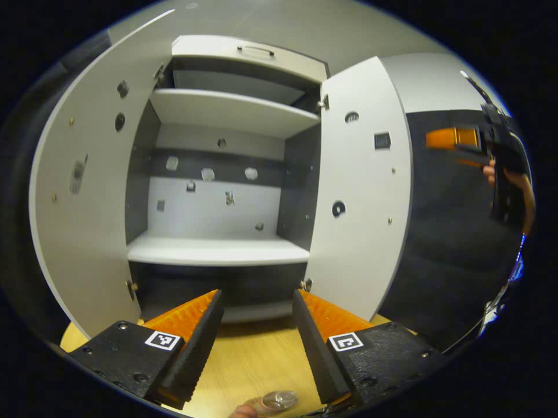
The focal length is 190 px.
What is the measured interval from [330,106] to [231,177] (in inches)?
16.71

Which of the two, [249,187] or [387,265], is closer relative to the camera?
[387,265]

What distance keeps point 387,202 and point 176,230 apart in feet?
2.08

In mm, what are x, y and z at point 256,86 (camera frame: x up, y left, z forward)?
(486, 62, 511)

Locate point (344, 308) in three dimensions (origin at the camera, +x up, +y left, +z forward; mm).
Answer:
(-222, -138, 305)

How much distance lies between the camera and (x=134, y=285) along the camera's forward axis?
29.5cm

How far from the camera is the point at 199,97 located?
35.2 cm

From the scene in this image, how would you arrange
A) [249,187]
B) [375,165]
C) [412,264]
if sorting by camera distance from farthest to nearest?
[412,264]
[249,187]
[375,165]

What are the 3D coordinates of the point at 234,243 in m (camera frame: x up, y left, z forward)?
(-0.114, 0.128, 0.519)

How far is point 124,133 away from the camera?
0.22m

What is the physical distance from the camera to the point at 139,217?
43.2 cm

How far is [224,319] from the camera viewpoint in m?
0.36

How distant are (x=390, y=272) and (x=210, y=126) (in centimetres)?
69.0

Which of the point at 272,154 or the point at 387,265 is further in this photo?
the point at 272,154

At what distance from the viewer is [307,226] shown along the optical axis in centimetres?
52.9

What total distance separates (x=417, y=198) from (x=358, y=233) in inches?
28.14

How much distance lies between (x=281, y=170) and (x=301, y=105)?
11.68 inches

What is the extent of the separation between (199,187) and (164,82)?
42.6 cm

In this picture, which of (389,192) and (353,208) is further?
(353,208)

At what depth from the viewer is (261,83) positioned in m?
0.49

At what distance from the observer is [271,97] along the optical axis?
59.8cm

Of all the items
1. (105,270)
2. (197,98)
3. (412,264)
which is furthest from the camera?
(412,264)

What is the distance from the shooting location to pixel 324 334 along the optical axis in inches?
3.08
